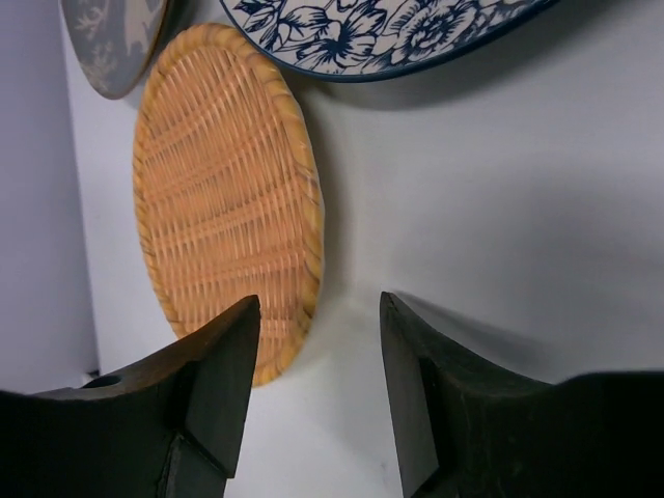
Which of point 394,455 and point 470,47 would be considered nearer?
point 470,47

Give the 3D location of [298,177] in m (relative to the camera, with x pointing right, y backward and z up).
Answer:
(-0.013, -0.154, 0.028)

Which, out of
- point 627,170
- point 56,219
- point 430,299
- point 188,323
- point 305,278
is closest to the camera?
point 627,170

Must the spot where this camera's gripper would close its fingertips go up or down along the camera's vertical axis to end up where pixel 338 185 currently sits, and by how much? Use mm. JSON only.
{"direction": "up", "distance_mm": 46}

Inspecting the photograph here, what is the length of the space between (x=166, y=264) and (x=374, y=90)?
180 mm

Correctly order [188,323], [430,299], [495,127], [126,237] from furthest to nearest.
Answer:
[126,237] → [188,323] → [430,299] → [495,127]

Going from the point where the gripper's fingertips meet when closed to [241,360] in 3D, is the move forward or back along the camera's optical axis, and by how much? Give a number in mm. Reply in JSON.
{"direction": "back", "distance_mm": 33}

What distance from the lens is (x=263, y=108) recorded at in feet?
0.53

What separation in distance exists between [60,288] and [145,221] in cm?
33.2

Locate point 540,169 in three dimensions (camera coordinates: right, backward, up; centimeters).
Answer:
(5.6, -11.0, 2.2)

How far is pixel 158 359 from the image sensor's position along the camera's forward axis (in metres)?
0.09

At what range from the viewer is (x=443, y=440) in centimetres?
6.4

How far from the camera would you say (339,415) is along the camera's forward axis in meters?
0.18

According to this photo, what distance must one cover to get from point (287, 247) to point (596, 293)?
112 millimetres

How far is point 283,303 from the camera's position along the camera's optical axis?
7.17 inches

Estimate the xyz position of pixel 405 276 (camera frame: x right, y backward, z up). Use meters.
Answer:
(0.026, -0.148, -0.009)

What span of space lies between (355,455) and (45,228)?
0.48m

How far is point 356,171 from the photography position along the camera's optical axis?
6.15 inches

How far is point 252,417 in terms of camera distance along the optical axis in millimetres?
240

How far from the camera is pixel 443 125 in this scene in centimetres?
12.8

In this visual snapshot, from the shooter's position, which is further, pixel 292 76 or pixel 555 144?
pixel 292 76

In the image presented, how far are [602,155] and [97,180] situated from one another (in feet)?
1.33

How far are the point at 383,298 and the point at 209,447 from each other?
0.07 metres

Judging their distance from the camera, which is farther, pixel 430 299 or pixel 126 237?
pixel 126 237

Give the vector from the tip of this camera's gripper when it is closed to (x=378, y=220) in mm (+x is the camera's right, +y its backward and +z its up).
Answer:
(22, -3, 31)

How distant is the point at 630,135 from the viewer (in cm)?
9.5

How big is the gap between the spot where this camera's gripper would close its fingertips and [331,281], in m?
0.03
